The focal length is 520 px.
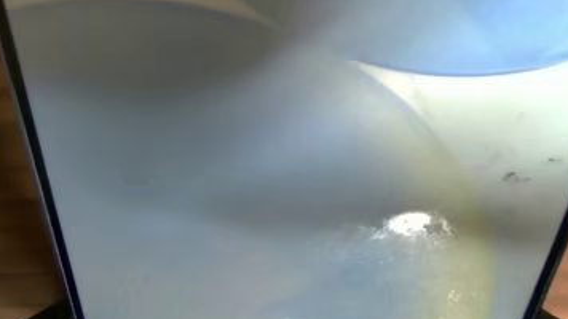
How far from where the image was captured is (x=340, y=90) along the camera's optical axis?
2.48 inches

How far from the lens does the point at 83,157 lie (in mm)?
69

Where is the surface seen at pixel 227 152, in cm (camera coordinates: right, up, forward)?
(-0.7, 0.1, 6.8)

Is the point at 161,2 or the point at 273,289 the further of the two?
the point at 273,289

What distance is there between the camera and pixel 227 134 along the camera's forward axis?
67 mm

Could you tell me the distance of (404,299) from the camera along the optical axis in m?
0.080

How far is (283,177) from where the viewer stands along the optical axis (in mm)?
70

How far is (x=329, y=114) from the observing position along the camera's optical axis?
0.212ft

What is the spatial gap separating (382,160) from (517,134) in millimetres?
18

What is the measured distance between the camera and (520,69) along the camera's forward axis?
6.1cm

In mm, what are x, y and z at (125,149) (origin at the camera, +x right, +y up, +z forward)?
(-21, 1, 68)

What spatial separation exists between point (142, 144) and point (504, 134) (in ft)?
0.153

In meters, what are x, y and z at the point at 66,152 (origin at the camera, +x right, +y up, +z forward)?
(-0.028, 0.001, 0.069)

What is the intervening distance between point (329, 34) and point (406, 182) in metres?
0.023

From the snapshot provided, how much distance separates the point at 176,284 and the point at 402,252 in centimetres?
3.4

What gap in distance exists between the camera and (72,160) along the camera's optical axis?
0.069 meters

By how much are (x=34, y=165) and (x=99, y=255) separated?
0.017 m

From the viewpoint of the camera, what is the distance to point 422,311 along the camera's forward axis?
8.1cm
